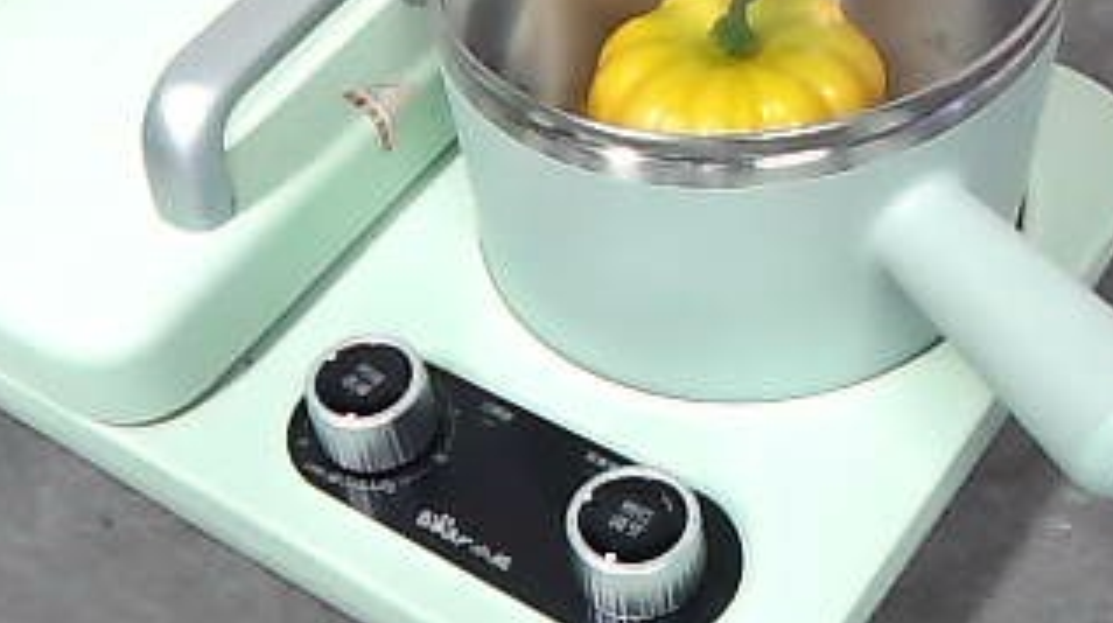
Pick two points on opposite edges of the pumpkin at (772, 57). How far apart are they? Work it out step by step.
Physical span: about 7.5 cm
Opposite edges: (600, 57), (883, 57)
Span in pixels = 883 - 600 = 283 px
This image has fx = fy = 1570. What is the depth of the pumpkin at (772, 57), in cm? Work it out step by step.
Depth = focal length * physical span / span in pixels = 1570 * 7.5 / 283 = 41.6 cm
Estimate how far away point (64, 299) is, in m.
0.43
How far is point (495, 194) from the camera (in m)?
0.41
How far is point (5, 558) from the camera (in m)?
0.49
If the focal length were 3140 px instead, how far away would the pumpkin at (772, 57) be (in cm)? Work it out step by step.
Depth = focal length * physical span / span in pixels = 3140 * 7.5 / 283 = 83.2 cm
